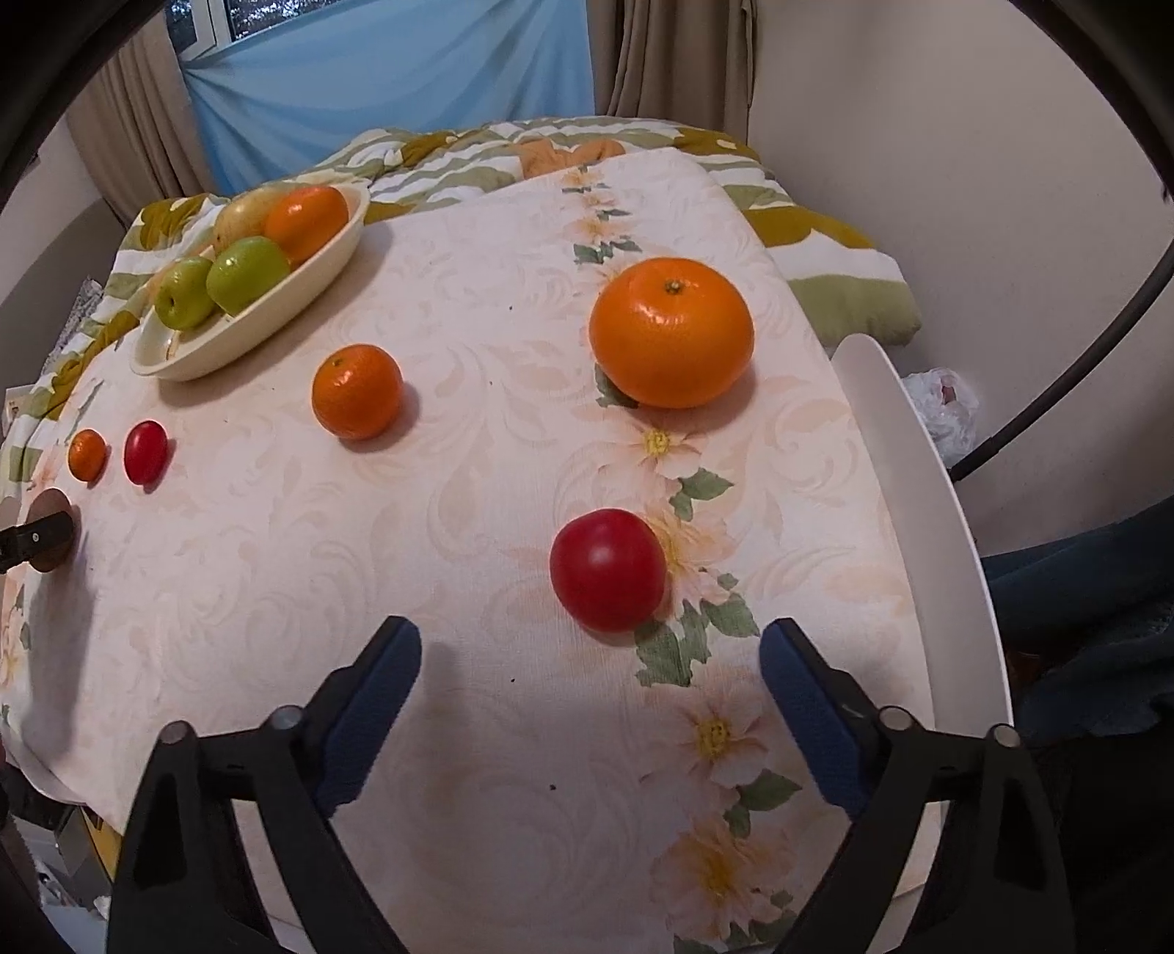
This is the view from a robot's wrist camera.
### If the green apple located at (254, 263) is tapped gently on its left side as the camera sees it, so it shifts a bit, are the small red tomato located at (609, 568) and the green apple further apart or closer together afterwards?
closer together

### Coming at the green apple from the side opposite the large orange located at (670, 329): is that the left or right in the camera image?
left

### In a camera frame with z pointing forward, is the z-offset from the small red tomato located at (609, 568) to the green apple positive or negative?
positive

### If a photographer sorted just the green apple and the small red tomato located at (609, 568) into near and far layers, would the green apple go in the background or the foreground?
the background

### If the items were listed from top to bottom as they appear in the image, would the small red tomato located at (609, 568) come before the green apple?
no

